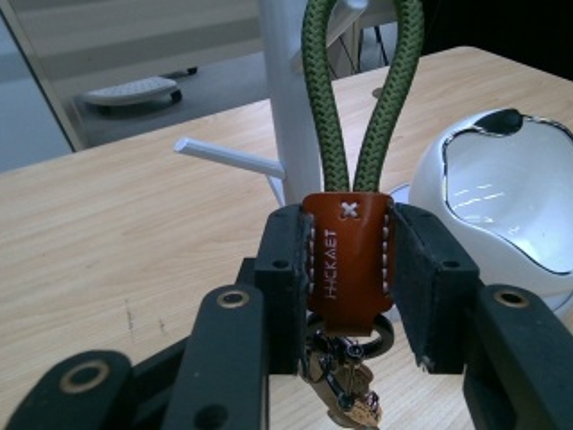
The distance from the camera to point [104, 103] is 1902 mm.
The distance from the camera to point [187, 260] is 333 mm.
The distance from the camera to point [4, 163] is 1346 mm.
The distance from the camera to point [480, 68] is 592 mm.
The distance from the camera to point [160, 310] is 296 mm.
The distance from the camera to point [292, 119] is 167 mm.
